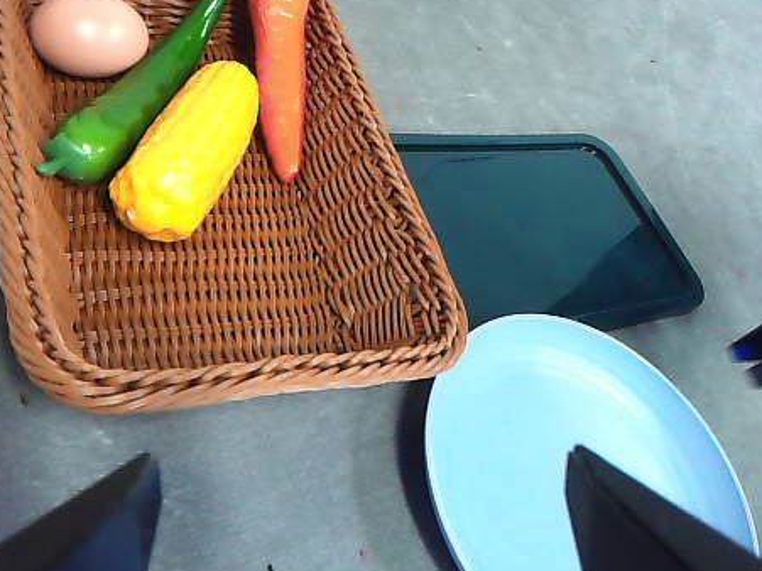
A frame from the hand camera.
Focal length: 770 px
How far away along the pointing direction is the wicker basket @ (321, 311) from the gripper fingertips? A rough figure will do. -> Estimated 27 cm.
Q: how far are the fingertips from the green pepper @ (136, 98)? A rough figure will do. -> I'd put it at 32 cm.
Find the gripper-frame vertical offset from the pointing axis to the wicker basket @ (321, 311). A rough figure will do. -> Shift 8 cm down.
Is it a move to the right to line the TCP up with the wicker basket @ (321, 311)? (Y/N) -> N
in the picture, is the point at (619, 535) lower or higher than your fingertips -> The point at (619, 535) is lower in the picture.
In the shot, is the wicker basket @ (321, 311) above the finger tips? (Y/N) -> Y.
